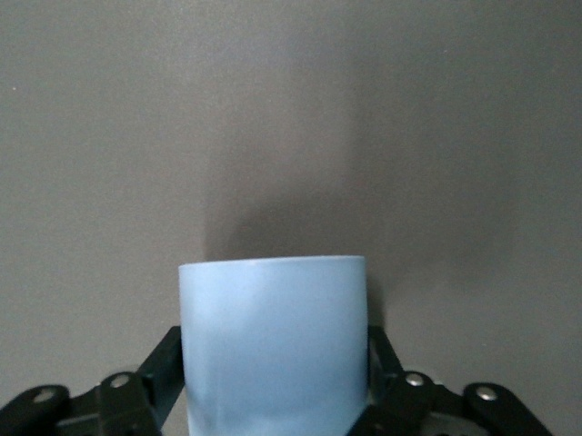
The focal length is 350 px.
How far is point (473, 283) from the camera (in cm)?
18.3
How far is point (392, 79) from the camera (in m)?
0.180
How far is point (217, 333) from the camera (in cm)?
11.5
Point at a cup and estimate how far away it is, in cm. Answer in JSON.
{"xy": [275, 327], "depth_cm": 11.2}
